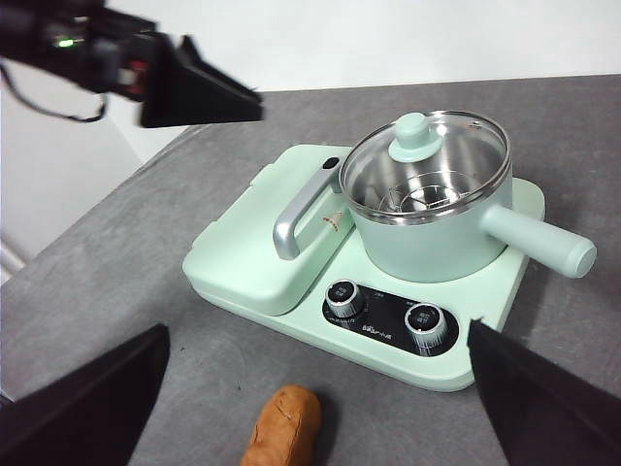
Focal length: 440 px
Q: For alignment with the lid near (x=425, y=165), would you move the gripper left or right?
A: Hmm, right.
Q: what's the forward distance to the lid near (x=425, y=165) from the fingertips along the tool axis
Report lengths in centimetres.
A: Looks like 29.9 centimeters.
